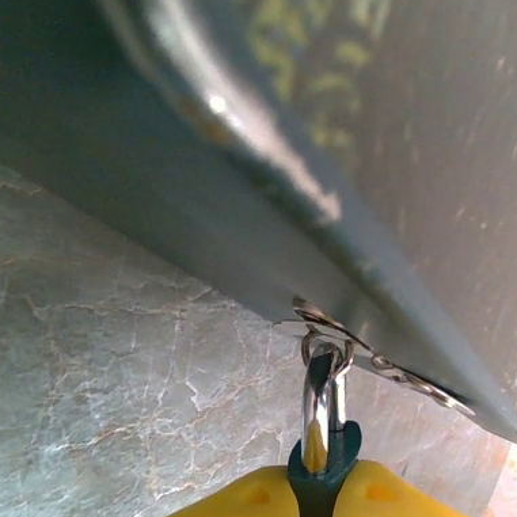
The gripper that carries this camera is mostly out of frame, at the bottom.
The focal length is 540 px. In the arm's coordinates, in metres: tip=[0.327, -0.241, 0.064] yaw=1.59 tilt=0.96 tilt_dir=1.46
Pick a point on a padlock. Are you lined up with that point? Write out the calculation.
Padlock: at (322, 456)
Where the gripper would land if it went straight down: (128, 387)
Gap right in the image ≈ -0.003 m
Gap up in the image ≈ 0.014 m (measured in the arm's xy plane; from this camera angle, the point appears below the landing spot)
Image right, in the arm's axes = (cos(yaw), sin(yaw)) = (cos(1.59), sin(1.59)) = (-0.019, 1.000)
Image up, in the arm's axes = (-sin(yaw), cos(yaw)) = (-1.000, -0.019)
Move = gap right × image right + gap up × image up = -0.003 × (-0.019, 1.000) + 0.014 × (-1.000, -0.019) = (-0.014, -0.003) m
Goal = tip + move = (0.327, -0.241) + (-0.014, -0.003) = (0.313, -0.244) m
Length of the move = √((-0.014)² + (-0.003)²) = 0.014 m
Lined up (within 0.02 m)? 0.014 < 0.02, so yes
